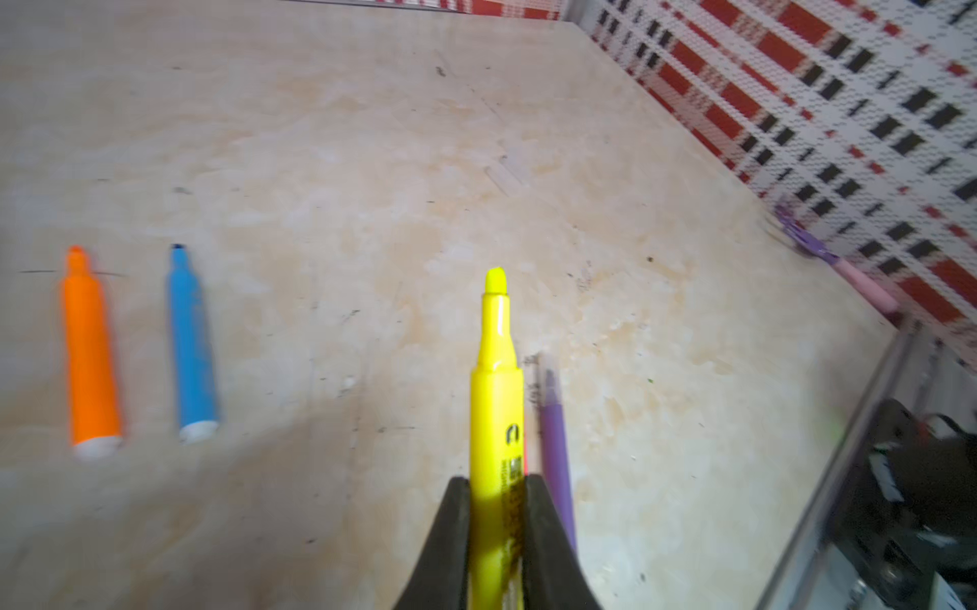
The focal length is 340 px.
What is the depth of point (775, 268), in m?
0.432
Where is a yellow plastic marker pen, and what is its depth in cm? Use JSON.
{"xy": [493, 551], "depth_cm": 7.1}
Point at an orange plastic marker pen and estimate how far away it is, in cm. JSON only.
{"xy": [96, 424], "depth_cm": 15.9}
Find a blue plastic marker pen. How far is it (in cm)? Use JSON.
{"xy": [188, 321], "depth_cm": 19.4}
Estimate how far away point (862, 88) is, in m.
0.444
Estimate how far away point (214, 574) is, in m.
0.156
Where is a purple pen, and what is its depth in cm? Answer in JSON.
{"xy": [551, 409], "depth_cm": 23.3}
